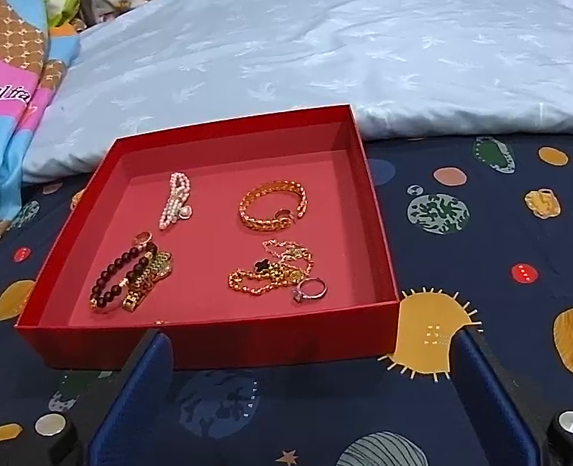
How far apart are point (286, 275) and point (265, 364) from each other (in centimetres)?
7.5

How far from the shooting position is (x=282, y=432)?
0.723 feet

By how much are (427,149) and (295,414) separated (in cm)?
29.0

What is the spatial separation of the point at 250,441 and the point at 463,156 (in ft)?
1.053

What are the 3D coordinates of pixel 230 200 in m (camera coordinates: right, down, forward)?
(-0.050, -0.029, 0.386)

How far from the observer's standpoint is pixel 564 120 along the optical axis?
0.386 meters

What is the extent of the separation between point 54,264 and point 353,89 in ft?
1.122

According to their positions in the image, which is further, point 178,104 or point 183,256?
point 178,104

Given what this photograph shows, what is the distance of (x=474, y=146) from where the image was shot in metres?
0.403

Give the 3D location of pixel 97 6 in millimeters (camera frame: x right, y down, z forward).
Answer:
(-547, -635, 1029)

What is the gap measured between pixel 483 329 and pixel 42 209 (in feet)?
1.495

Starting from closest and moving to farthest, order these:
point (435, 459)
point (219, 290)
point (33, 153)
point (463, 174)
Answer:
point (435, 459), point (219, 290), point (463, 174), point (33, 153)

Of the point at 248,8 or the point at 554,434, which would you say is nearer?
the point at 554,434

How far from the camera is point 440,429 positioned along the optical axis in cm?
20.8

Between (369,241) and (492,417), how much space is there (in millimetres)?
243

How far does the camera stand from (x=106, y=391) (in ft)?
0.256

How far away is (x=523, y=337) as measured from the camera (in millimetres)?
239

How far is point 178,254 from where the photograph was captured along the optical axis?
344 mm

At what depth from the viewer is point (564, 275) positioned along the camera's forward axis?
0.268m

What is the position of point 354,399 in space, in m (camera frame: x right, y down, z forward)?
(0.037, 0.094, 0.230)

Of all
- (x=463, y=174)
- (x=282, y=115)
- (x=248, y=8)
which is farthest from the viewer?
(x=248, y=8)

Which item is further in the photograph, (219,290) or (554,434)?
(219,290)

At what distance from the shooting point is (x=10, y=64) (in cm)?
54.2
